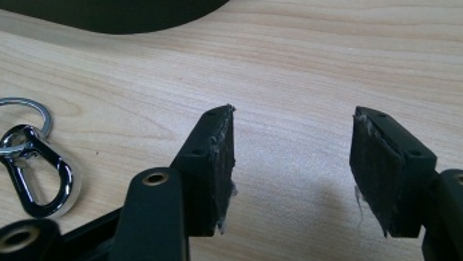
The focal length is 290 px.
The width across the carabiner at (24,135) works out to 2.1 cm.
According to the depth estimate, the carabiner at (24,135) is 12.5 cm from the camera.
